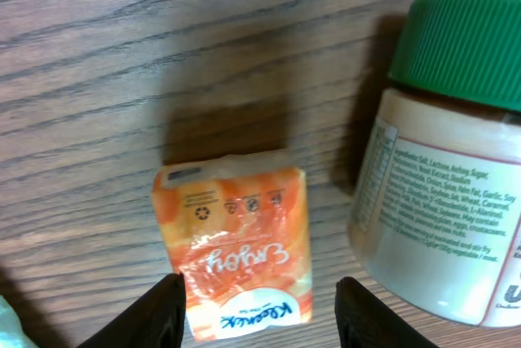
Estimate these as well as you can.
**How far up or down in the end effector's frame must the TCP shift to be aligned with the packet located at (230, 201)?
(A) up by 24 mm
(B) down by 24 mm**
A

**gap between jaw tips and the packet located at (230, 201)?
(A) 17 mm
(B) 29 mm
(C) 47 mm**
B

